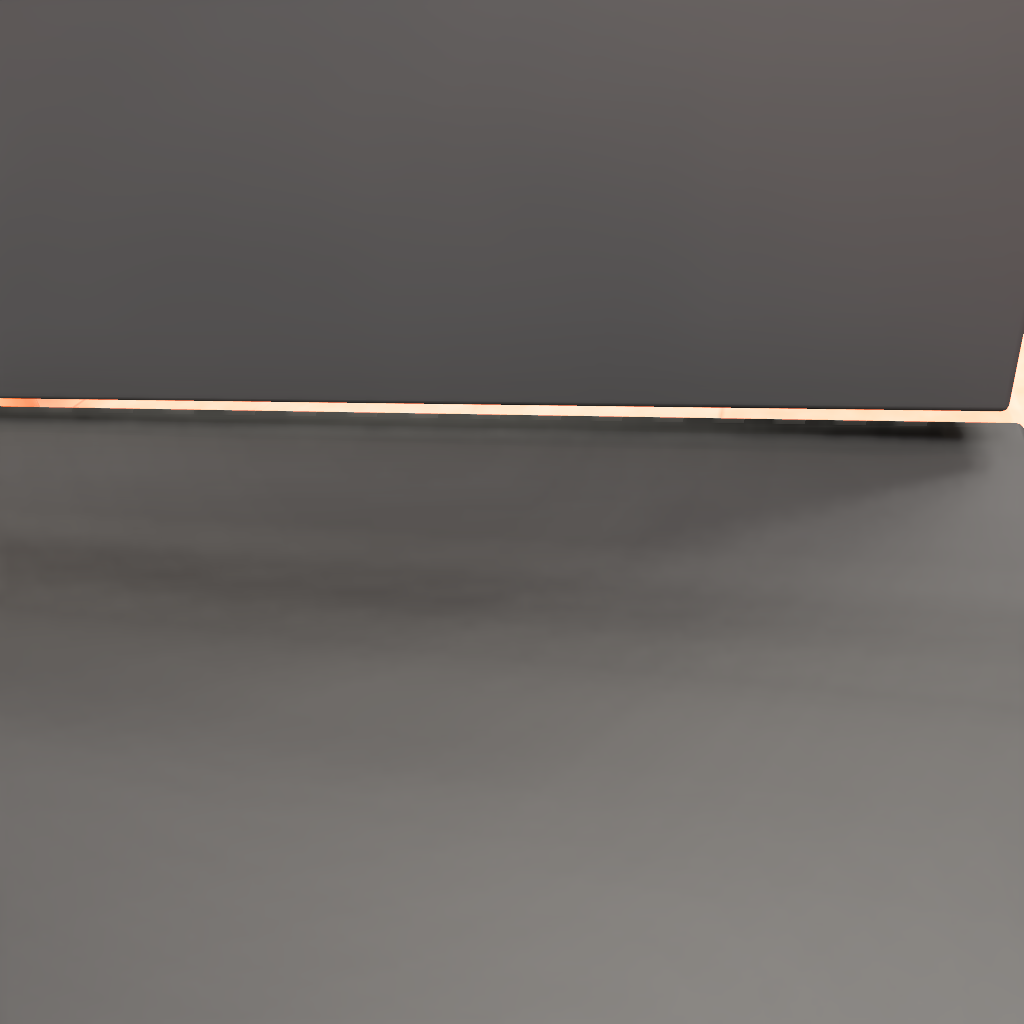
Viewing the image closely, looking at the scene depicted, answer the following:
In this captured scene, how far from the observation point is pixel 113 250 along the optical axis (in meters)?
0.279

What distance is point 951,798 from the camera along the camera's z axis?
0.510ft

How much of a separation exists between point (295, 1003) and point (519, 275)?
0.183 meters

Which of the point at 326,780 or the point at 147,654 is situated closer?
the point at 326,780

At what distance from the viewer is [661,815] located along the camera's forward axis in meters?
0.160

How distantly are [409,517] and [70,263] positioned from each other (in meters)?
0.143

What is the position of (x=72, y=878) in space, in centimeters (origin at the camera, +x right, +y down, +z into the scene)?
(-8.1, 6.8, 16.4)

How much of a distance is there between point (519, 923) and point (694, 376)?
157mm

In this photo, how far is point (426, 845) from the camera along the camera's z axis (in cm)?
16.1

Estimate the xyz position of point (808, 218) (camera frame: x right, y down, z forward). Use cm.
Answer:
(7.3, -7.2, 21.9)

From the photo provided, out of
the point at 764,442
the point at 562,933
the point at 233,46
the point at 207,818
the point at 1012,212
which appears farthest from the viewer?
the point at 764,442

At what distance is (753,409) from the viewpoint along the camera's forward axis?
1276 mm

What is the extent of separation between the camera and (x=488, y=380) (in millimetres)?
269

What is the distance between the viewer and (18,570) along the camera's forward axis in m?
0.257

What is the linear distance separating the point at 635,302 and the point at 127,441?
0.632 feet

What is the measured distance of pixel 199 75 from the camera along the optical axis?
0.240m

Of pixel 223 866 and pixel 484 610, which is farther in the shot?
pixel 484 610

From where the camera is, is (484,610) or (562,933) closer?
(562,933)

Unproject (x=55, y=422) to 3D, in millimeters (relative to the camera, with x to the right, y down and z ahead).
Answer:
(-177, -35, 344)

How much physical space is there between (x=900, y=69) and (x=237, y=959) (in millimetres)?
222

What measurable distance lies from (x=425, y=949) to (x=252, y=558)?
131 mm

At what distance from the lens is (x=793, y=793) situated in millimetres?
160

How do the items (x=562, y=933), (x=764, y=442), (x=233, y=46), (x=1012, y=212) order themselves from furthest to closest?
(x=764, y=442) > (x=233, y=46) > (x=1012, y=212) > (x=562, y=933)
